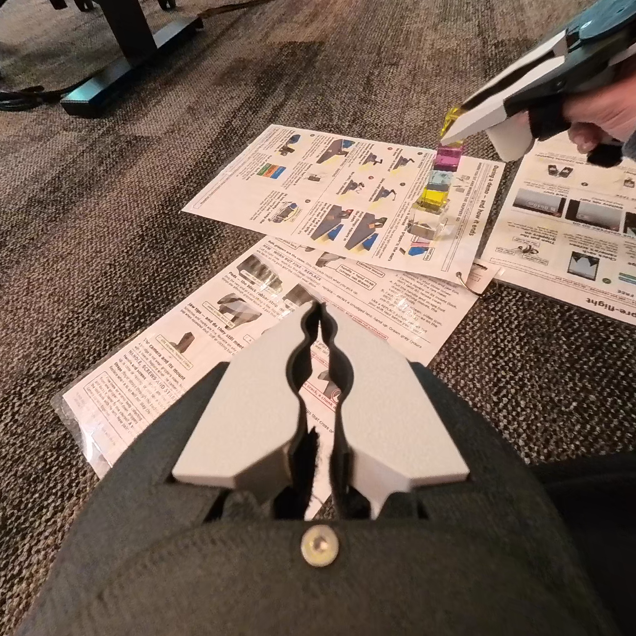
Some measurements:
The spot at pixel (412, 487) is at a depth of 6.1 cm.
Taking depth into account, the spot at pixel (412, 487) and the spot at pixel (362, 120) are 69.2 cm apart.
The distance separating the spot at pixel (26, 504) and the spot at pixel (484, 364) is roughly 45.1 cm.
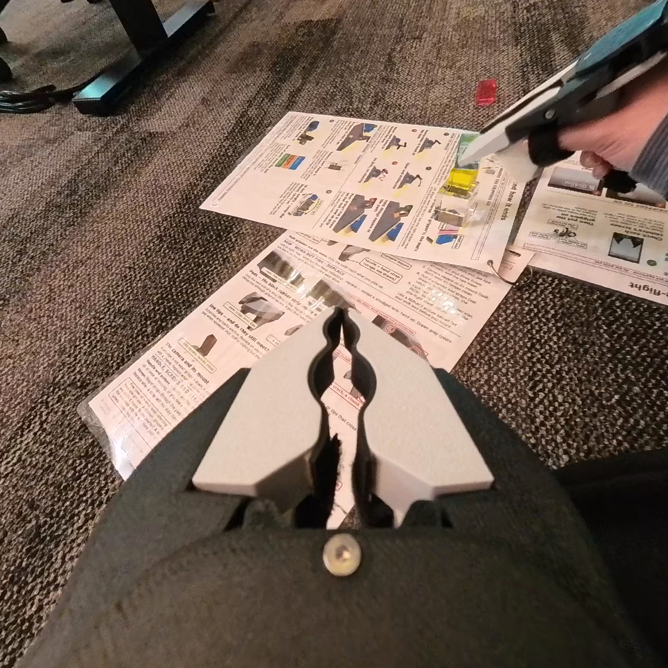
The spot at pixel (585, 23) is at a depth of 60.8 cm.
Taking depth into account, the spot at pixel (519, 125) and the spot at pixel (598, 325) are 20.0 cm apart.
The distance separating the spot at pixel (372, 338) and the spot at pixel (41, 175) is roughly 81.0 cm.
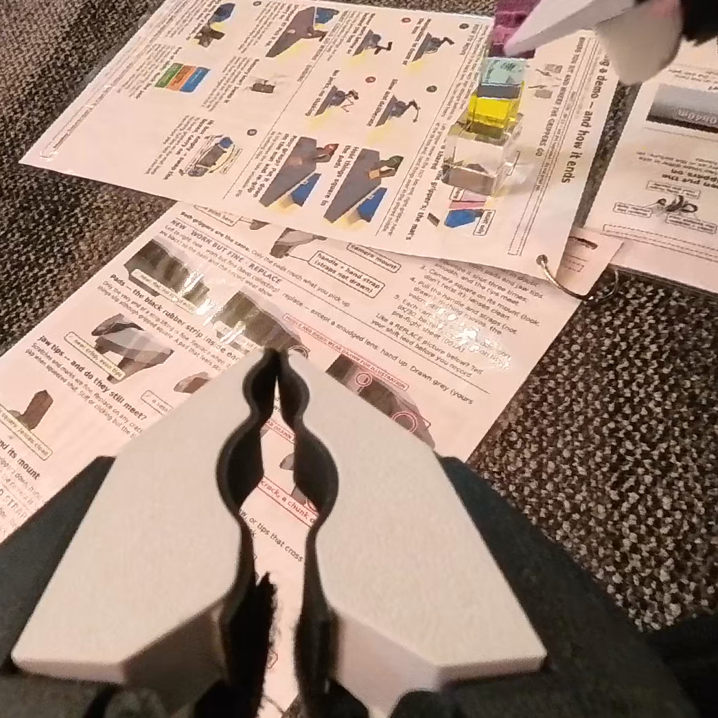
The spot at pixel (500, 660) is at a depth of 6.4 cm.
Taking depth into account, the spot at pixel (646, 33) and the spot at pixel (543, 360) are 16.2 cm apart.
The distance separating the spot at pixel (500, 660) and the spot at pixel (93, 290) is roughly 38.3 cm.
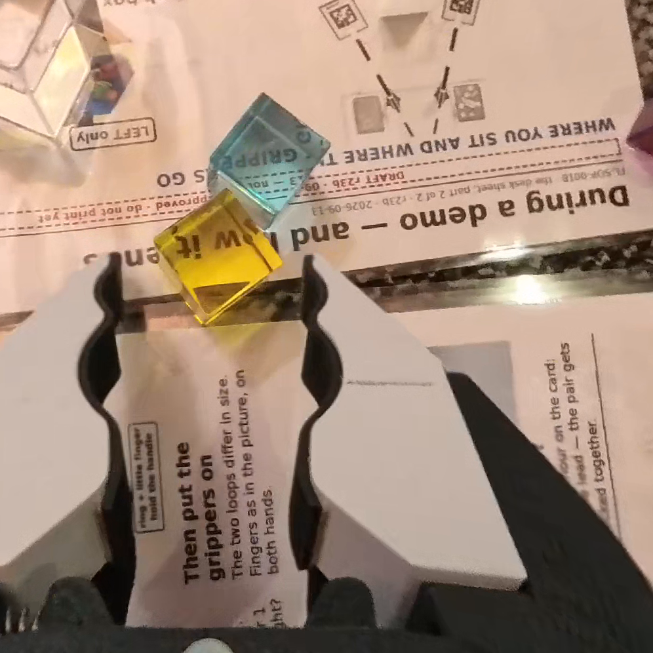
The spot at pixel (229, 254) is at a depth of 14.1 cm.
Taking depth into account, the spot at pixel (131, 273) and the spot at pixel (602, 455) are 15.4 cm apart.
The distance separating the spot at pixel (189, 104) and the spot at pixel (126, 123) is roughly 2.1 cm.
